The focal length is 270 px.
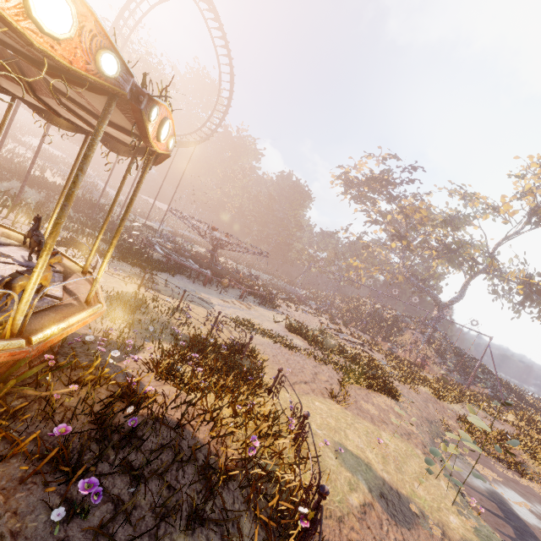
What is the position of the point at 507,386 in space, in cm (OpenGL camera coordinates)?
(3167, -1552, -3612)

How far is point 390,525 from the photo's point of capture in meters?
5.61

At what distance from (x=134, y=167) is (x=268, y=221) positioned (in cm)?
3834

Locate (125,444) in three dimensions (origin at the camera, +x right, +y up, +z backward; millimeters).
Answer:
(-2035, -2438, -3797)

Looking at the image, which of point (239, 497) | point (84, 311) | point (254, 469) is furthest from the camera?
point (84, 311)

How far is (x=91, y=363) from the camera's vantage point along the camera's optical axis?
17.4 ft

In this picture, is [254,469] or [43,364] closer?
[43,364]

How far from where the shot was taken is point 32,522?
2672 millimetres

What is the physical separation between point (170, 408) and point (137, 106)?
15.8ft

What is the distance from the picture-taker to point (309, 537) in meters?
3.61

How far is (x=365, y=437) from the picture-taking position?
8.14m

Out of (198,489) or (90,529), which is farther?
(198,489)

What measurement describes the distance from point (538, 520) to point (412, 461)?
210 inches

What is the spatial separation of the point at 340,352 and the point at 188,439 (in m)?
14.6

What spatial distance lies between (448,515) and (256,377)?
5.91m

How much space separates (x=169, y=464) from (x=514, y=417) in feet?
98.3

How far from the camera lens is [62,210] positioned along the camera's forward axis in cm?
342

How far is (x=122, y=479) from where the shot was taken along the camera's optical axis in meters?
3.42

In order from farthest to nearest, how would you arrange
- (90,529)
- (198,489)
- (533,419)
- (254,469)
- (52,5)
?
(533,419), (254,469), (198,489), (90,529), (52,5)

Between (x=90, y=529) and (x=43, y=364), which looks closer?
(x=90, y=529)

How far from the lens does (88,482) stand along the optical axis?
2879mm

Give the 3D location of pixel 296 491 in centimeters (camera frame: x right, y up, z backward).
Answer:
(44, -373, -457)

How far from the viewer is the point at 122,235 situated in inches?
978
